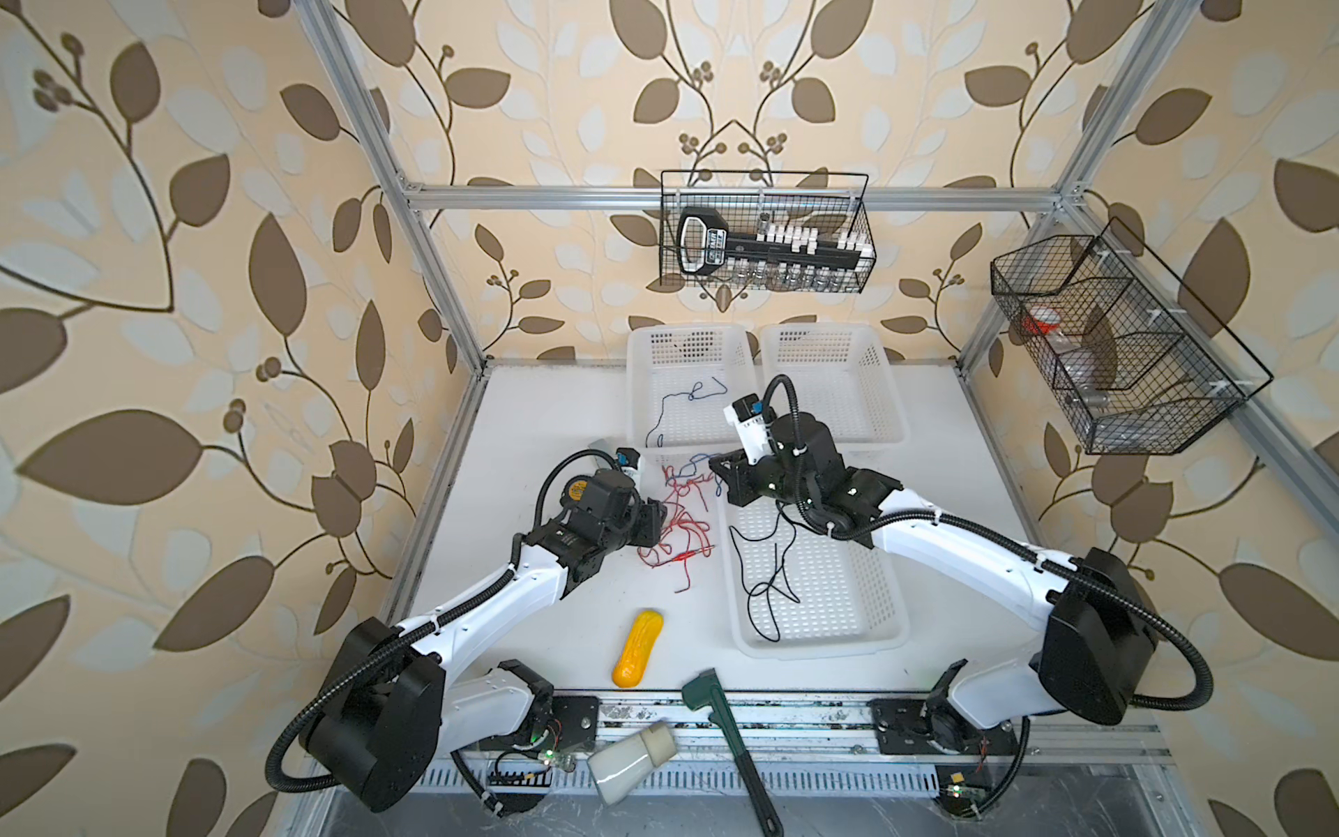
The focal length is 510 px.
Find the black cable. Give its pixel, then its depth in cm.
(780, 637), 82.2 cm
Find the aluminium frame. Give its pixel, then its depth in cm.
(592, 722), 74.9 cm
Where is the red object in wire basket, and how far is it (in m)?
(1046, 319), 0.816 m
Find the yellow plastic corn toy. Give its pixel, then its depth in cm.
(644, 635), 80.3 cm
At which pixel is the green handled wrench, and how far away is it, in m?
(705, 690), 0.775 m
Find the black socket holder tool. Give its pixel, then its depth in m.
(704, 242), 0.851 m
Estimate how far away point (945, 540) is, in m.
0.52
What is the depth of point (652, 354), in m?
1.18
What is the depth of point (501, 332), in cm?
120.8
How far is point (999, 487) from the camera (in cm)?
101.7
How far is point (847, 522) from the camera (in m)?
0.58
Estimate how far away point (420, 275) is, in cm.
103.8
